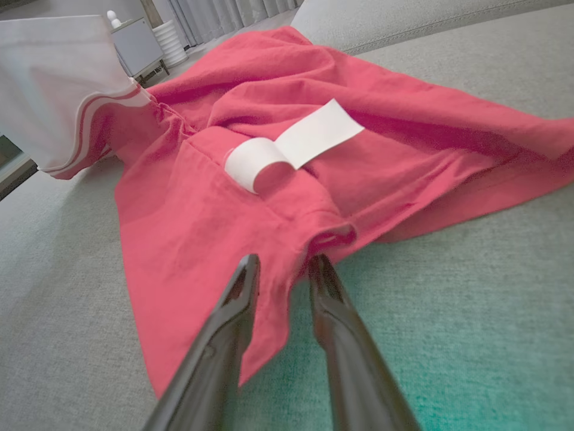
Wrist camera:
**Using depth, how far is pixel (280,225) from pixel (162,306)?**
Roughly 7 centimetres.

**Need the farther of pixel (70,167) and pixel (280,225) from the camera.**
Probably pixel (70,167).

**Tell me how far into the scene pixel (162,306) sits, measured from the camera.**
It's roughly 13 centimetres from the lens.

